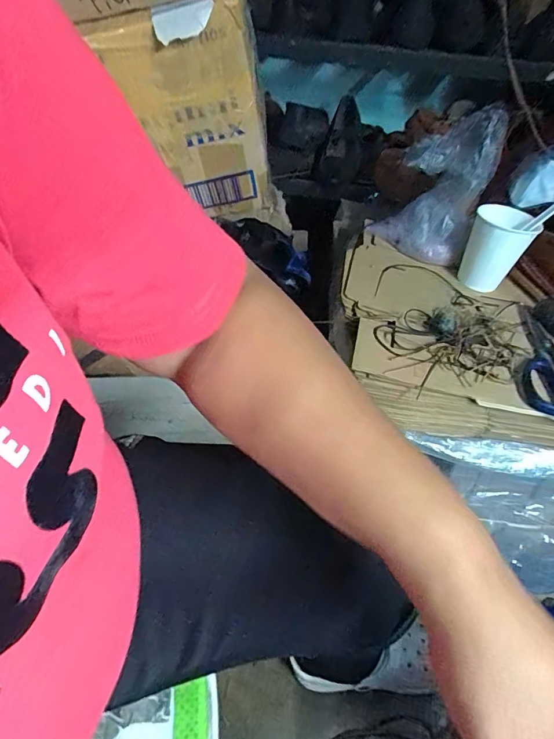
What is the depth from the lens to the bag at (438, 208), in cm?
54.9
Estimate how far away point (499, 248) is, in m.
0.490
